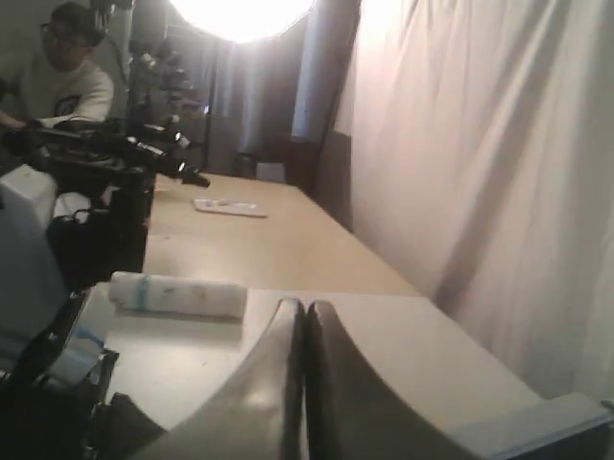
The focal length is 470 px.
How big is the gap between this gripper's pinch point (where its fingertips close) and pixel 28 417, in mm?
247

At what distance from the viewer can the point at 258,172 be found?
2604 mm

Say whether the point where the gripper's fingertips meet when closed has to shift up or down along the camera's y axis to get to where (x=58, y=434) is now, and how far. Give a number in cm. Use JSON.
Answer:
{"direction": "down", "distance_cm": 10.3}

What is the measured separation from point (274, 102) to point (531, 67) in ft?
5.706

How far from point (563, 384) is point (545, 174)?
398mm

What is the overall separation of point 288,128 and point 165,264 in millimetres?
1578

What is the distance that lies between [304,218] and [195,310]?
1020 mm

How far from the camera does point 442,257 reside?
4.246 feet

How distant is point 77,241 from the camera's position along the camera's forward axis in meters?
1.436

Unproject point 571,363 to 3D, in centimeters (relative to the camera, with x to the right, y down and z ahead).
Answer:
(48.8, 28.2, 87.7)

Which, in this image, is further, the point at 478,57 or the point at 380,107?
the point at 380,107

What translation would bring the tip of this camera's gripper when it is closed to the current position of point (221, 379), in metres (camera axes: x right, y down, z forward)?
(-0.124, 0.216, 0.576)

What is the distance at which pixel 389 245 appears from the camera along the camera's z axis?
1.640 m

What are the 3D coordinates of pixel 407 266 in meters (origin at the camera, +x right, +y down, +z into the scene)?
(0.322, 0.180, 1.505)

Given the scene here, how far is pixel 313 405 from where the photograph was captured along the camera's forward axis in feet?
0.278

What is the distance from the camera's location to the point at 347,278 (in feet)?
3.961

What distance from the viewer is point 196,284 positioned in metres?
0.838

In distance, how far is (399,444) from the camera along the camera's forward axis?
6.2cm

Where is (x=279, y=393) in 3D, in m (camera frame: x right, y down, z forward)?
(-0.004, 0.029, 0.075)

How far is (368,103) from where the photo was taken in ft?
6.031

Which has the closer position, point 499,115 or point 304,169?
point 499,115

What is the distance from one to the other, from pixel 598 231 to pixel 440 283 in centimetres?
53.6

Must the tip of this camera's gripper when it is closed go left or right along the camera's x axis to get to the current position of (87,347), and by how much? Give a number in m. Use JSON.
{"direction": "left", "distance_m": 0.127}

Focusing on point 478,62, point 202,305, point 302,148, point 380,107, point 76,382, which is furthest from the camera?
point 302,148

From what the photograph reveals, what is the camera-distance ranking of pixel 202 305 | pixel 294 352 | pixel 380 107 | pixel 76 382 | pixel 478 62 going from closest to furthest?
1. pixel 294 352
2. pixel 76 382
3. pixel 202 305
4. pixel 478 62
5. pixel 380 107

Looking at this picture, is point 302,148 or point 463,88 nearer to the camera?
point 463,88

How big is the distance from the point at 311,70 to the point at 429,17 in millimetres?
1105
